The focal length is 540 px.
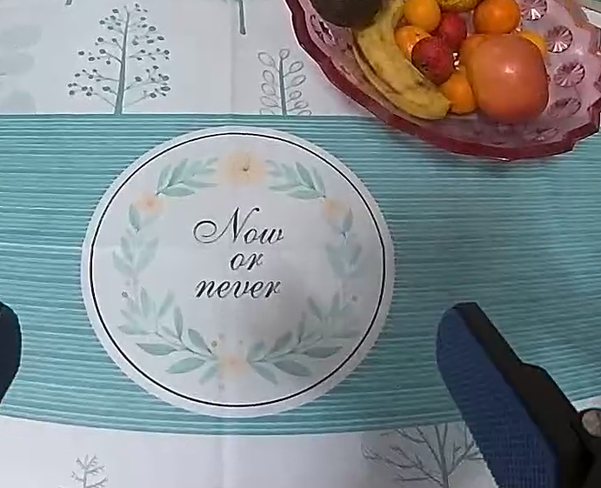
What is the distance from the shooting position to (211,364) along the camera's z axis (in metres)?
0.318

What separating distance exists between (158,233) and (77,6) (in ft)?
0.823

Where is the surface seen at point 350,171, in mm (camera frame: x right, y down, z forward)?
(36, -52, 385)

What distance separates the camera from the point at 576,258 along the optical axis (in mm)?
376

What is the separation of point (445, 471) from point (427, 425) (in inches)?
1.30

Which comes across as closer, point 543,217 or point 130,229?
point 130,229

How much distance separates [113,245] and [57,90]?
0.151 m

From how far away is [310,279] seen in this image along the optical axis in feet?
1.140

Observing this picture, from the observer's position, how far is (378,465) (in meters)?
0.303

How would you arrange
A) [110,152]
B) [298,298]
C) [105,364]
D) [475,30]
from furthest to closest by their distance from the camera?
1. [475,30]
2. [110,152]
3. [298,298]
4. [105,364]

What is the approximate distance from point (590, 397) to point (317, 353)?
0.663 feet

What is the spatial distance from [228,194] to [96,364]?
0.145 meters

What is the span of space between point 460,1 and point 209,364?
1.122 ft

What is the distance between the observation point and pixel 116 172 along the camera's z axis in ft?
1.187

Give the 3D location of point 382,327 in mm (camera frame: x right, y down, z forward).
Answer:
(53, 54, 339)

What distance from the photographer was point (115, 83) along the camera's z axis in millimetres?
394

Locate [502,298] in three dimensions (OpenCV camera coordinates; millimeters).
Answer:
(142, 41, 357)

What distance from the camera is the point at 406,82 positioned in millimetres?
370

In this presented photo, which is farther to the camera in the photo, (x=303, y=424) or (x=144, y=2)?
(x=144, y=2)

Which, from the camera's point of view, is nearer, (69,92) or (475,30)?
(69,92)

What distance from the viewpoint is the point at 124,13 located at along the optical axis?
429mm

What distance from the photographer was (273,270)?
0.347 meters

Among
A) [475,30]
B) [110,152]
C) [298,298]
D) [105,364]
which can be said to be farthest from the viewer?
[475,30]
